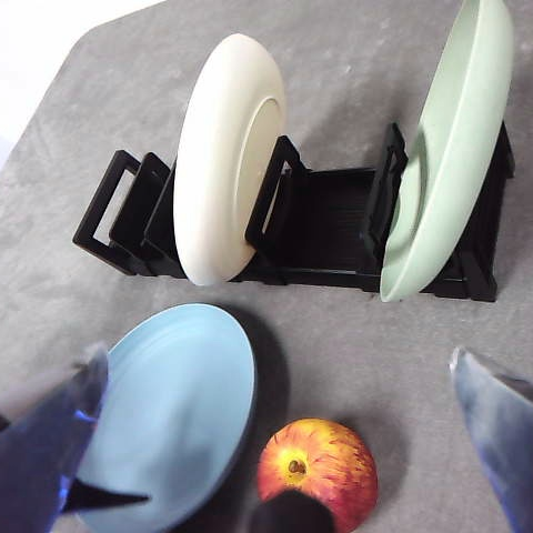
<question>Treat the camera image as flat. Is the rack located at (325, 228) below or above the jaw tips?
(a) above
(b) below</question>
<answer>(a)</answer>
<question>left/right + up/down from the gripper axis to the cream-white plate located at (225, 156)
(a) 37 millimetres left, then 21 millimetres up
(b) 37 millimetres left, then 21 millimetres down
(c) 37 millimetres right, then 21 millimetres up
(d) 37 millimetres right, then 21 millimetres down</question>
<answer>(a)</answer>
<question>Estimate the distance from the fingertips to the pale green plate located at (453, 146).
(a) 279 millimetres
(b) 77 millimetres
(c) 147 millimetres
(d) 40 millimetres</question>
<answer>(c)</answer>
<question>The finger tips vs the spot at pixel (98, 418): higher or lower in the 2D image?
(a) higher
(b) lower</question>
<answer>(a)</answer>
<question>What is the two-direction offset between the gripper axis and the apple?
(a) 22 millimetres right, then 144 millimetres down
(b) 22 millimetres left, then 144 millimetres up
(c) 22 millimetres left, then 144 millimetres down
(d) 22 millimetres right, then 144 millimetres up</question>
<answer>(a)</answer>
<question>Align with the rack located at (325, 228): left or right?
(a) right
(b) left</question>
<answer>(a)</answer>
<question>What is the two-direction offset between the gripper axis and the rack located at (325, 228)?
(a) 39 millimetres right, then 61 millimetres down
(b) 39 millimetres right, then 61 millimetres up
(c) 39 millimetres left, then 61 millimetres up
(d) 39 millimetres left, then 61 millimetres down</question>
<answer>(a)</answer>
